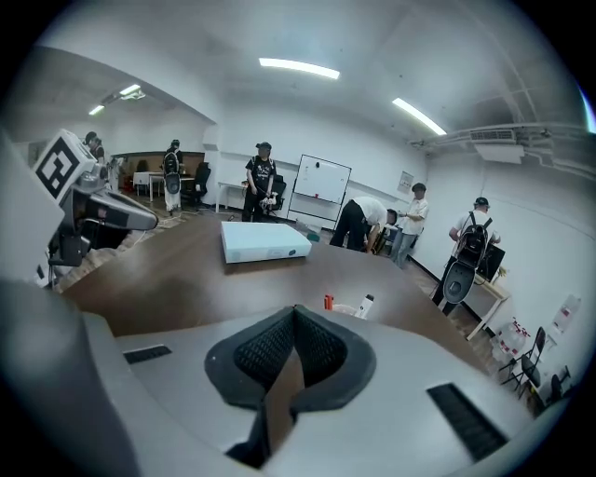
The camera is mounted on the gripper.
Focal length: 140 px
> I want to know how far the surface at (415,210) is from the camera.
198.3 centimeters
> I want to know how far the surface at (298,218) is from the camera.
361.6 centimeters
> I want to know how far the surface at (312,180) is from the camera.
321.9 centimeters
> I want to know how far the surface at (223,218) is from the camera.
299.1 centimeters
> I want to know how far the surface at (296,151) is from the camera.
306.7 centimeters
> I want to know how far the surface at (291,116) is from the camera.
276.6 centimeters
